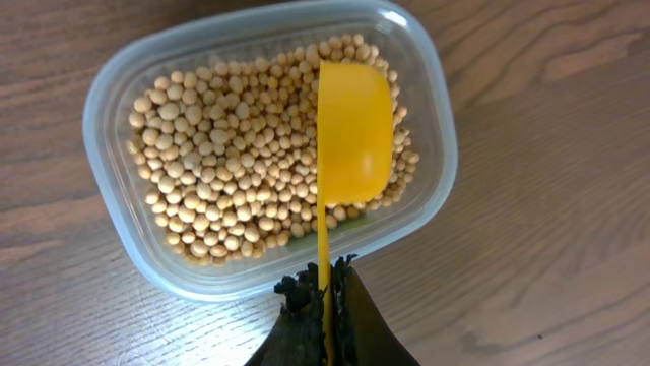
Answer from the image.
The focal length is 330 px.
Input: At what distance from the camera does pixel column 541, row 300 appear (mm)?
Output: Its depth is about 295 mm.
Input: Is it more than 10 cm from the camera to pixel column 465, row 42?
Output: yes
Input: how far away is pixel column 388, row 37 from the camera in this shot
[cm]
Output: It's 16.4 cm away.
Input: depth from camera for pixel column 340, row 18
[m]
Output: 0.155 m or so.
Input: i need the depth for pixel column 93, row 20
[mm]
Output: Depth: 183 mm.
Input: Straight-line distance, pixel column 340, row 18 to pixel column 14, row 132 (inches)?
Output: Looks like 7.2 in.
